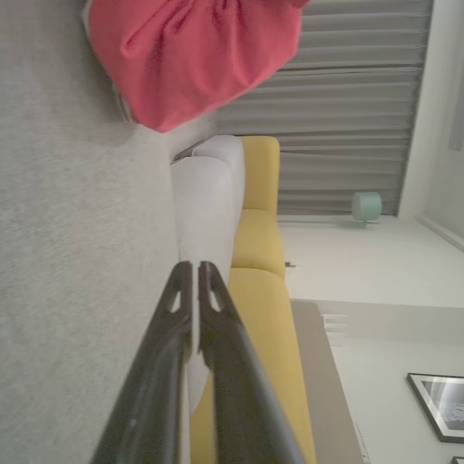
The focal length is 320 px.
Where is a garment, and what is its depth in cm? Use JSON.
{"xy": [189, 52], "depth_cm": 16.7}
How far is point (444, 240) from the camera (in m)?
2.873
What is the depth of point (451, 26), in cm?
276.8
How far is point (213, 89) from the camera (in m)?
0.182
